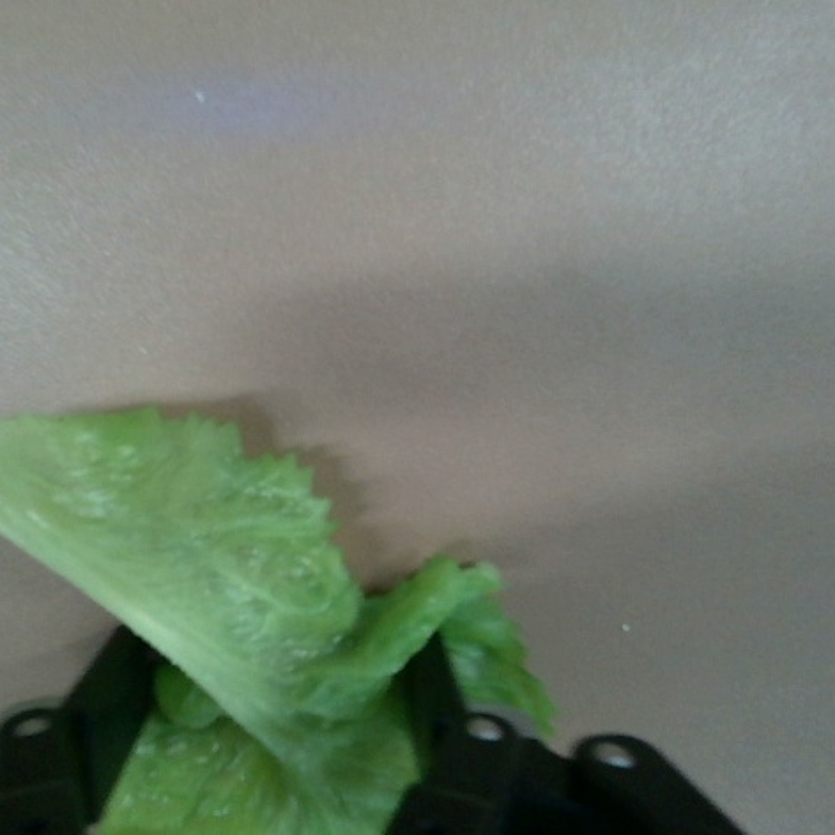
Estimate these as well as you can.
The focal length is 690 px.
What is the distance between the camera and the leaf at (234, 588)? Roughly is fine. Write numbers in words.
Five inches
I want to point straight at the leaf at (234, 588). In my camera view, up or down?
Up
